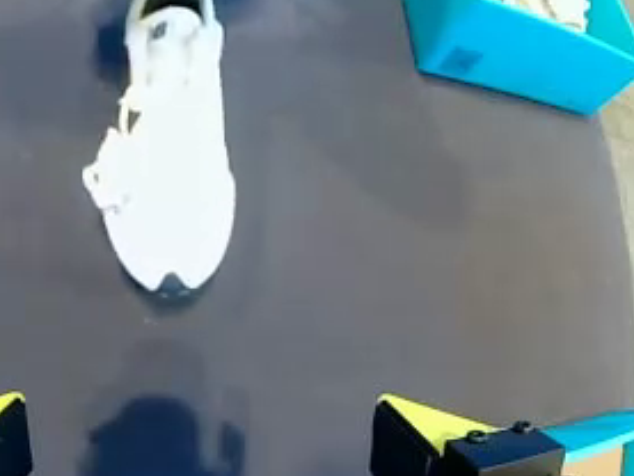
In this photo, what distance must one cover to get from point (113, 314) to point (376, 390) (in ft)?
0.800

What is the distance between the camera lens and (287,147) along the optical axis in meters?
0.465

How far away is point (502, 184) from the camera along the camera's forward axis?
0.533 meters

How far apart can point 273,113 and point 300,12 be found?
148 millimetres

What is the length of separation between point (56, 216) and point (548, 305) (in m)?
0.525

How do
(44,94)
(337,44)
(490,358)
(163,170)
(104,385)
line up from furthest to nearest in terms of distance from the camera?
(337,44), (490,358), (44,94), (104,385), (163,170)

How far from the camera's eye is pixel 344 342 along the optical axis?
16.91 inches

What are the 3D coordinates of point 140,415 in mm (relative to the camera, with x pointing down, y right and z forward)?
(149, -140, 361)

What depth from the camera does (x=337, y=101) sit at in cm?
49.7

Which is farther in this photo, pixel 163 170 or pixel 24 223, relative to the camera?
pixel 24 223

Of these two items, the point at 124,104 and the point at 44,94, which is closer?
the point at 124,104

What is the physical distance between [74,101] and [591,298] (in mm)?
632

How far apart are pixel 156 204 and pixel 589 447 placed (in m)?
0.392

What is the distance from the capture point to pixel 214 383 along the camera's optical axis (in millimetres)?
387

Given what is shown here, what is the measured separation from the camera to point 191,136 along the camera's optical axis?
1.099 ft

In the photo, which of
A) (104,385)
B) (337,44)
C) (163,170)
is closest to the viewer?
(163,170)

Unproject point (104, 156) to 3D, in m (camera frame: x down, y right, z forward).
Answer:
(-0.063, -0.161, 0.340)

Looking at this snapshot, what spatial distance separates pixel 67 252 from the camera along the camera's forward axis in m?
0.377

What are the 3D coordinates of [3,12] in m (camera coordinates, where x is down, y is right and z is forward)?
(-0.261, -0.340, 0.416)

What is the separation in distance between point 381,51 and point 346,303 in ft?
0.971

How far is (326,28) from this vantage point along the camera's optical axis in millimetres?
523

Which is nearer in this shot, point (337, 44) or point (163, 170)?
point (163, 170)

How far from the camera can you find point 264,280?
1.386ft
